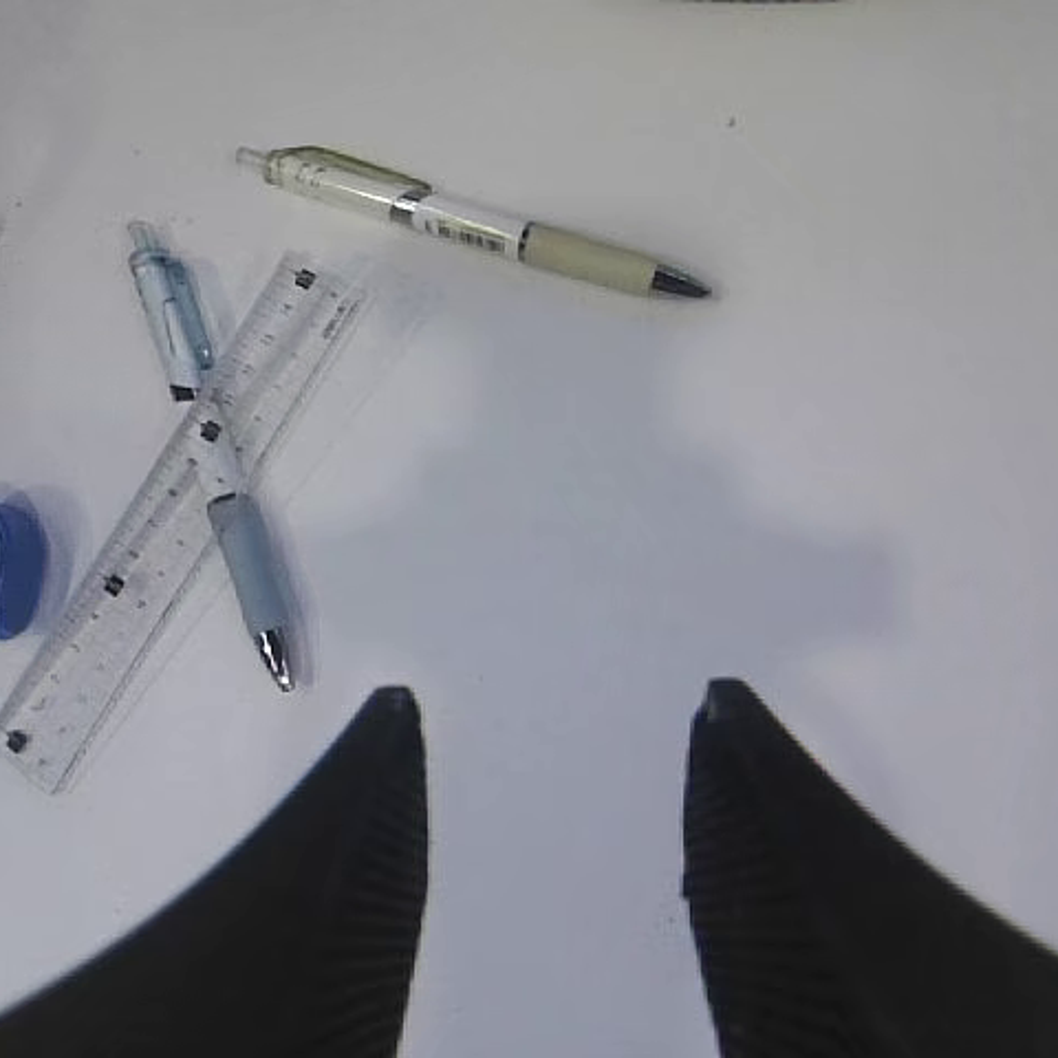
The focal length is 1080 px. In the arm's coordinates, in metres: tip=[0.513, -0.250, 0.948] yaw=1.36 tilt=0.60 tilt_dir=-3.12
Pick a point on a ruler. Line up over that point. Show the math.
Ruler: at (181, 523)
Going straight down, the gripper lands at: (631, 680)
Error right in the picture ≈ -0.125 m
Error up in the picture ≈ 0.044 m
Picture right, in the arm's axes = (cos(yaw), sin(yaw)) = (cos(1.36), sin(1.36)) = (0.209, 0.978)
Picture up, in the arm's axes = (-sin(yaw), cos(yaw)) = (-0.978, 0.209)
Move = error right × picture right + error up × picture up = -0.125 × (0.209, 0.978) + 0.044 × (-0.978, 0.209) = (-0.069, -0.113) m
Target = tip + move = (0.513, -0.250) + (-0.069, -0.113) = (0.444, -0.363) m
Length of the move = √((-0.069)² + (-0.113)²) = 0.132 m
Lined up already (within 0.02 m)? 0.132 ≥ 0.02, so no
